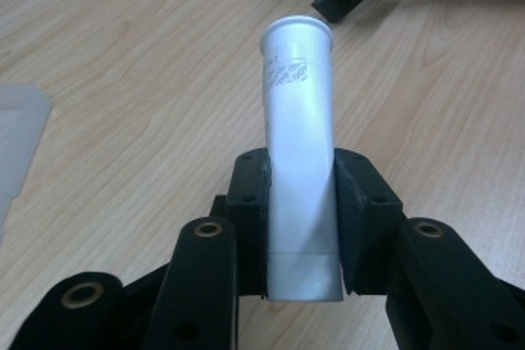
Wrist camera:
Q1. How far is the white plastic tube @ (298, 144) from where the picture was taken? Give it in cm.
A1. Close to 9.6 cm.

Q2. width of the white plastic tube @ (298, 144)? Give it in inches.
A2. About 0.7 in.

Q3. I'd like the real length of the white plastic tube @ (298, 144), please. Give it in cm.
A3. 8.5 cm.

